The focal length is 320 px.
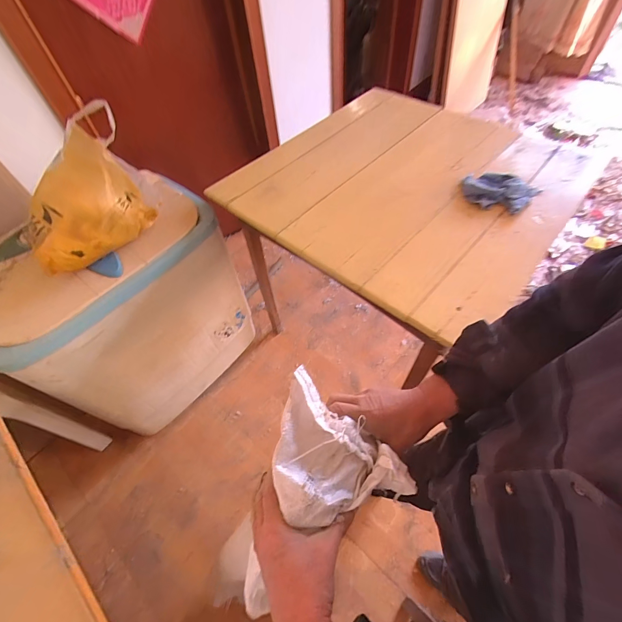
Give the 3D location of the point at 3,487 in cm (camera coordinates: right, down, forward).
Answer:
(-61.6, 35.5, 64.7)

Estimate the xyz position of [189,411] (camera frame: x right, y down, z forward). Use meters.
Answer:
(-0.534, 0.445, 1.418)

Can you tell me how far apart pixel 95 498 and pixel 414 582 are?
47.77 inches

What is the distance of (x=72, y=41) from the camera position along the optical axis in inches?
47.59

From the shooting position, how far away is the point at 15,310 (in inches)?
33.54

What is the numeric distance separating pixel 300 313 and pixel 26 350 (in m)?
1.121

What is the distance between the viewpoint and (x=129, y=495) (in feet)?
4.139

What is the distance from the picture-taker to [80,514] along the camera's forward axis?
48.09 inches

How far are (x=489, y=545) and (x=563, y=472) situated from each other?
157 mm

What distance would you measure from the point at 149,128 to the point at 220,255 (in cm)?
95.4

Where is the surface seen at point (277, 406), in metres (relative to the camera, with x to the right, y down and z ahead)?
(-0.151, 0.424, 1.429)

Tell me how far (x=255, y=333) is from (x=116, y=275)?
844 millimetres

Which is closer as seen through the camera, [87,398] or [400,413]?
[400,413]

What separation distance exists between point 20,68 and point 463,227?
1.299 metres

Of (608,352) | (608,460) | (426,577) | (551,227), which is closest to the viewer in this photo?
(608,460)

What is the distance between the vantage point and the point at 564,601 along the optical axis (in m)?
0.213

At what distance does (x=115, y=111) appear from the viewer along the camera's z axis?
1.484 m

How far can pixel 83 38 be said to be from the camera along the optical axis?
47.52 inches

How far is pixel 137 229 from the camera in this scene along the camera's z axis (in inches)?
34.95

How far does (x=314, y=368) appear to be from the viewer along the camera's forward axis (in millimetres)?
1508

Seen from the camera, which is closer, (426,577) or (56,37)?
(426,577)

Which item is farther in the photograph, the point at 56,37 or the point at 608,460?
the point at 56,37

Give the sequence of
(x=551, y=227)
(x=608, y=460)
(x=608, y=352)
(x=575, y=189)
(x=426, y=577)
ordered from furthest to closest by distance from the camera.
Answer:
(x=426, y=577), (x=575, y=189), (x=551, y=227), (x=608, y=352), (x=608, y=460)
